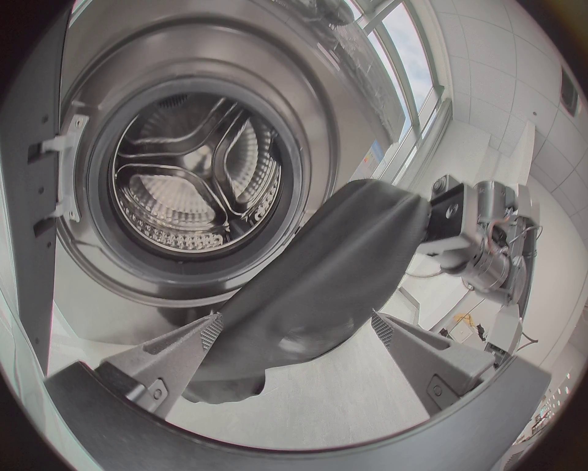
[request] How far from the camera would you say pixel (273, 97) is?
[reply] ~15.8 centimetres.
[request] In terms of depth, which comes first from the camera: pixel (367, 96) or pixel (163, 206)?
[reply] Pixel (367, 96).
[request] pixel (427, 161) or pixel (201, 262) nearer to camera
[reply] Pixel (201, 262).
[request] how far between pixel (273, 97) and pixel (201, 262)
[reply] ~31.3 centimetres.
[request] How far is pixel (367, 96) located from pixel (163, 206)?
[reply] ~56.1 centimetres.
